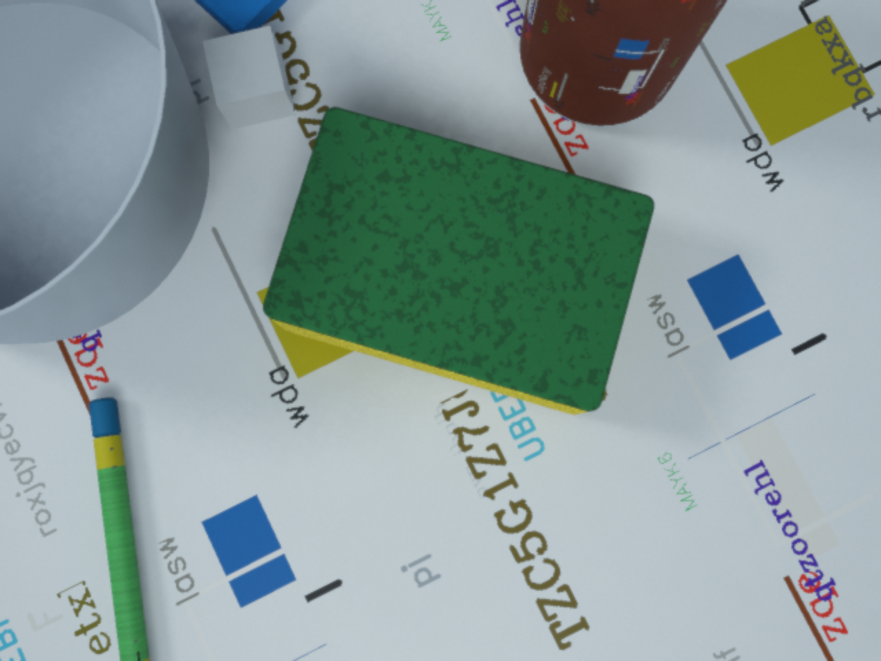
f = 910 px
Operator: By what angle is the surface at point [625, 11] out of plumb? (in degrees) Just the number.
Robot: 0
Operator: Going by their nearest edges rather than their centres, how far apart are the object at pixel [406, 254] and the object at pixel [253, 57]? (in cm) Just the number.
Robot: 1.8
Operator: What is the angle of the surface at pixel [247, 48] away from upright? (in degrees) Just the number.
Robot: 90
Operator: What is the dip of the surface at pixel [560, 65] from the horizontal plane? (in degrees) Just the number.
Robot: 90
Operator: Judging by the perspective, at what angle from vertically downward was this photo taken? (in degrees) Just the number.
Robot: 7
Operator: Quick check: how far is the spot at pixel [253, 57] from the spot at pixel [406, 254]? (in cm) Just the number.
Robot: 8.2
